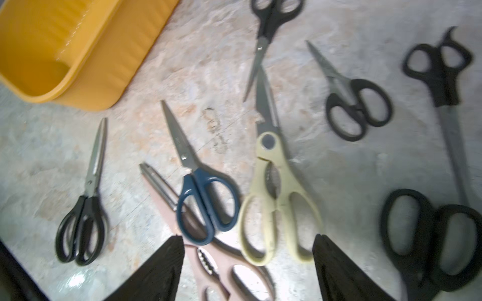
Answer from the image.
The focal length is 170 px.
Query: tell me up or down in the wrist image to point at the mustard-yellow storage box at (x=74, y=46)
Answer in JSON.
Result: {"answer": "up"}
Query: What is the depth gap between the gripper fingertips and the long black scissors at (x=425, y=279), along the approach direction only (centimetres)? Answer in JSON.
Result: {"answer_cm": 1.6}
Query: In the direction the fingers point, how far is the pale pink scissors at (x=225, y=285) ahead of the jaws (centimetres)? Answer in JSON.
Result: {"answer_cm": 3.1}
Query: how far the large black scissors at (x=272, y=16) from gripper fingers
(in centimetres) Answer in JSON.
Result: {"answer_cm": 22.5}
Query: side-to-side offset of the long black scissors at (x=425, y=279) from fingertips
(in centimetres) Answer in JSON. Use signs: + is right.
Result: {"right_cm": 14.5}
